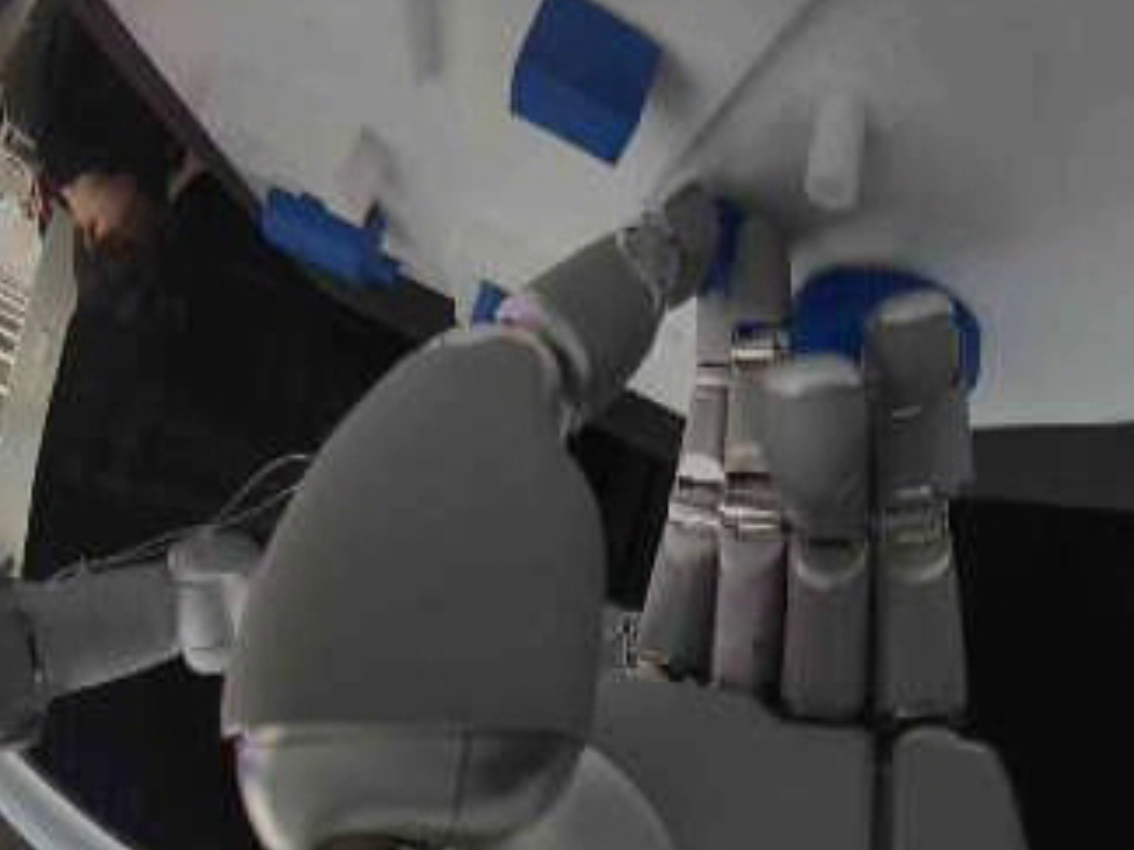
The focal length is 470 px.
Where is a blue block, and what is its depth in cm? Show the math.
Pixel: (579, 71)
Endpoints: (554, 132), (612, 16)
Apparent span = sqrt((612 - 554)^2 + (132 - 16)^2) = 130 px
Actual span: about 1.9 cm
Distance = focal length * actual span / apparent span = 470 * 1.9 / 130 = 6.9 cm
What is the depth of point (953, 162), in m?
0.075
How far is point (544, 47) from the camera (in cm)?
6.7
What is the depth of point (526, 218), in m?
0.171
